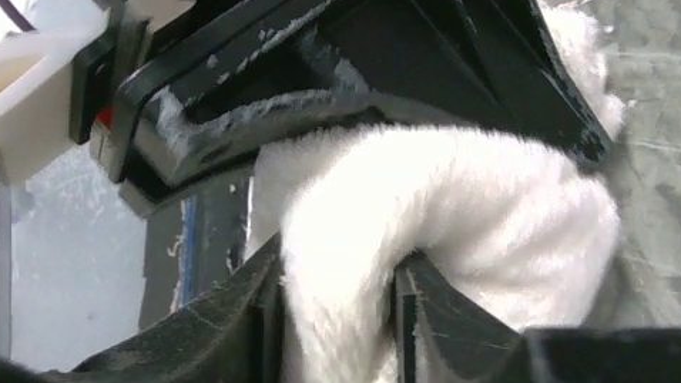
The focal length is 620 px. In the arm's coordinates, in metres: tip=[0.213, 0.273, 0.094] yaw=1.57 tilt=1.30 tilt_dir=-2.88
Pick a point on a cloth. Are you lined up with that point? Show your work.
Cloth: pixel (477, 198)
Spot straight below the gripper: (533, 289)
Offset right in the image ≈ 0.033 m, ignoring height (the point only appears left of the landing spot because of the viewpoint)
Offset up in the image ≈ 0.008 m
Image right, in the arm's axes = (cos(yaw), sin(yaw)) = (cos(1.57), sin(1.57)) = (0.001, 1.000)
Image up, in the arm's axes = (-sin(yaw), cos(yaw)) = (-1.000, 0.001)
Move = offset right · image right + offset up · image up = 0.033 · (0.001, 1.000) + 0.008 · (-1.000, 0.001) = (-0.008, 0.033) m
Target = tip + move = (0.213, 0.273) + (-0.008, 0.033) = (0.205, 0.306) m
Distance to move = √((-0.008)² + 0.033²) = 0.034 m
Lined up (within 0.02 m)? 0.034 ≥ 0.02, so no
